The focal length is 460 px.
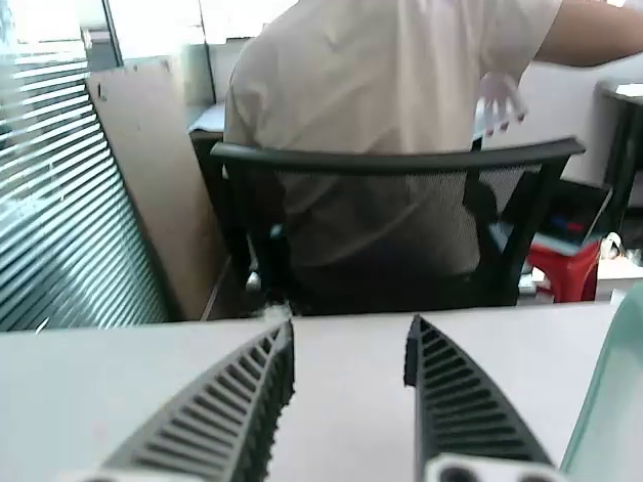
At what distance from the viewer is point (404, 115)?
2.118 ft

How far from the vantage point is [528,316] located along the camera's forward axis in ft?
1.715

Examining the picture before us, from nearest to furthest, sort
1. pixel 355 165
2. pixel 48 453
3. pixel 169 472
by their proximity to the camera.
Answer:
1. pixel 169 472
2. pixel 48 453
3. pixel 355 165

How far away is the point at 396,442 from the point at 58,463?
0.303 metres

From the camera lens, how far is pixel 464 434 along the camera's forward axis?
89 mm

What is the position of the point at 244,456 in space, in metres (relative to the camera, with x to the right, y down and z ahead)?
(-0.015, 0.041, 0.087)

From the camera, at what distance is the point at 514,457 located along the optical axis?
8.1 cm

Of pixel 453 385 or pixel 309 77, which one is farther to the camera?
pixel 309 77

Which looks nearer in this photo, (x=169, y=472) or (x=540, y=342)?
(x=169, y=472)

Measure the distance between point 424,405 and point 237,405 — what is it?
0.126ft

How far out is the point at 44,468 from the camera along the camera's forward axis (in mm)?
415

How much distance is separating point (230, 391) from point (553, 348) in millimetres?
459

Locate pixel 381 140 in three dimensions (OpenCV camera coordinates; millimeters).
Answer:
(85, -142, 655)

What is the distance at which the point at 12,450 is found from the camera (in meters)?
0.439

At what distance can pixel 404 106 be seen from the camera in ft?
2.111

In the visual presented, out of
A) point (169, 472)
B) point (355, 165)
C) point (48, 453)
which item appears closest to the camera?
point (169, 472)

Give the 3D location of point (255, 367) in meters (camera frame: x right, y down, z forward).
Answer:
(-0.015, 0.029, 0.105)

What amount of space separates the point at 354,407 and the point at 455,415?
14.17 inches

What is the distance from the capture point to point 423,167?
61.1cm

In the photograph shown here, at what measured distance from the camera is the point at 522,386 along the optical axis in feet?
1.411

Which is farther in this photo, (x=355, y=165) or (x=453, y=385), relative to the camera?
(x=355, y=165)

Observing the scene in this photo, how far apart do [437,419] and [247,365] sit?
4.3 centimetres

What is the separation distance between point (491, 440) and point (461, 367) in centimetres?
2.1
